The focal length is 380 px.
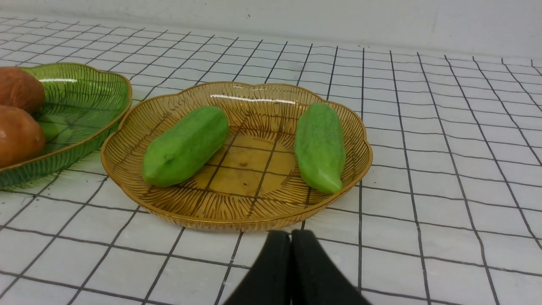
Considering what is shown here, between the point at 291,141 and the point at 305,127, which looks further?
the point at 291,141

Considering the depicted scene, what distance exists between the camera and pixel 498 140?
18.51 inches

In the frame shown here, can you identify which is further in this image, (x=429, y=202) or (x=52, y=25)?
(x=52, y=25)

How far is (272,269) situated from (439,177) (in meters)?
0.353

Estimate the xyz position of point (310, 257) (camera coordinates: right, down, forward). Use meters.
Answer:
(0.008, 0.025, 0.096)

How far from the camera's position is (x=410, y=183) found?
1.273 feet

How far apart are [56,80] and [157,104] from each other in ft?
0.519

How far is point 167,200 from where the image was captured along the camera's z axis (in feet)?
1.148

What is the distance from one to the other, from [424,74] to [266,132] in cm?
33.1

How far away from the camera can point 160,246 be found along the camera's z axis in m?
0.309

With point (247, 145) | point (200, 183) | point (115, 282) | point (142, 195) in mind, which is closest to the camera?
point (115, 282)

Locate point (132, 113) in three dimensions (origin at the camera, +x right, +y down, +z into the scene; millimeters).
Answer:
(-157, -50, 414)

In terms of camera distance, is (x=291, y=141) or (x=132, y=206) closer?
(x=132, y=206)

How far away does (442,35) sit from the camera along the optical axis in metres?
0.715

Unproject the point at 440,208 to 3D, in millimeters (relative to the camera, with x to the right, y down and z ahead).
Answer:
(150, 45, 359)

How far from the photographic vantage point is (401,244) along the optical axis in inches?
12.53

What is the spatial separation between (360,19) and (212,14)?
292mm

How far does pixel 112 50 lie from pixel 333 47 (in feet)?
1.311

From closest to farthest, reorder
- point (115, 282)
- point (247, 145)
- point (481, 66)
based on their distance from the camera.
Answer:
1. point (115, 282)
2. point (247, 145)
3. point (481, 66)

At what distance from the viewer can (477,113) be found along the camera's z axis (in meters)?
0.529

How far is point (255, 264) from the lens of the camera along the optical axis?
3.65 inches

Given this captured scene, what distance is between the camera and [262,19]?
76.2 centimetres

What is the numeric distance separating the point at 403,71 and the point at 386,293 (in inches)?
18.14
